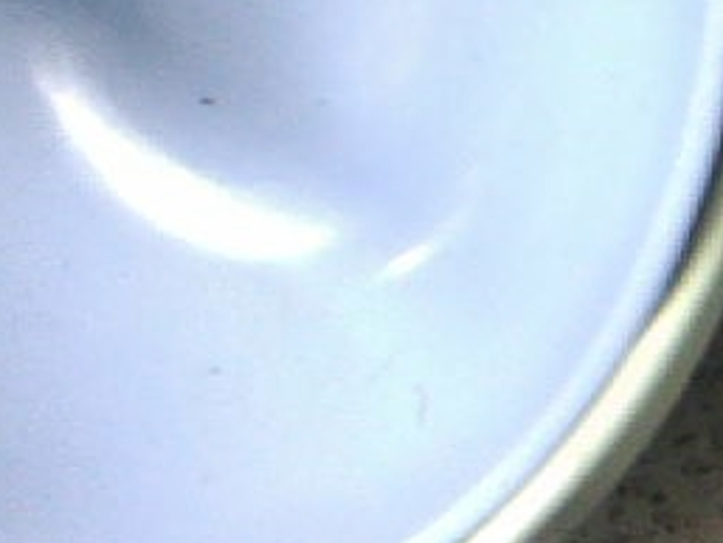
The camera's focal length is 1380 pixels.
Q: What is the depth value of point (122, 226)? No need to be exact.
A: The depth is 0.17 m.
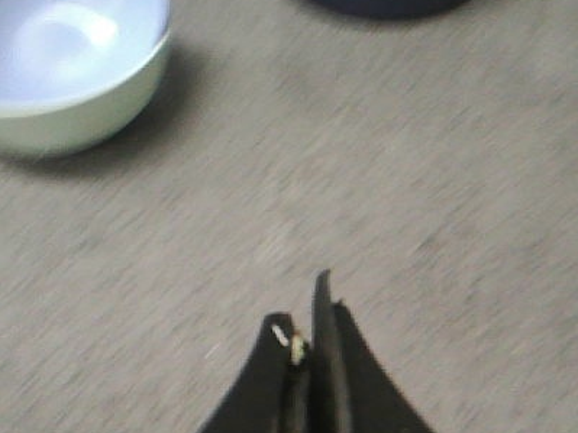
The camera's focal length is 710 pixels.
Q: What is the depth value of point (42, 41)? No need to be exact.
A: The depth is 0.43 m.
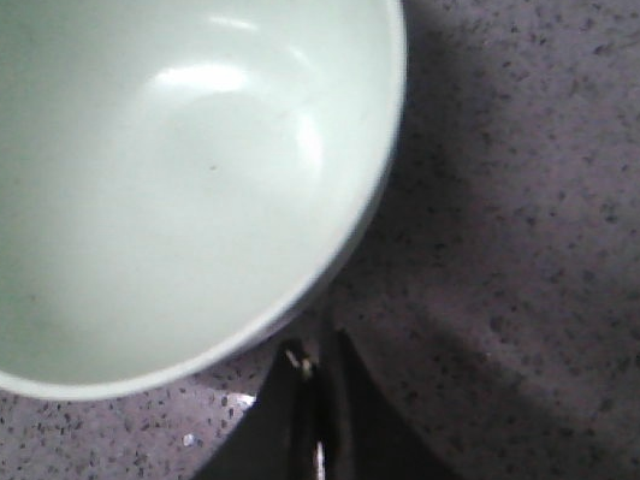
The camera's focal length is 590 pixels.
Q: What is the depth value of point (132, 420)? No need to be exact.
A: The depth is 0.17 m.
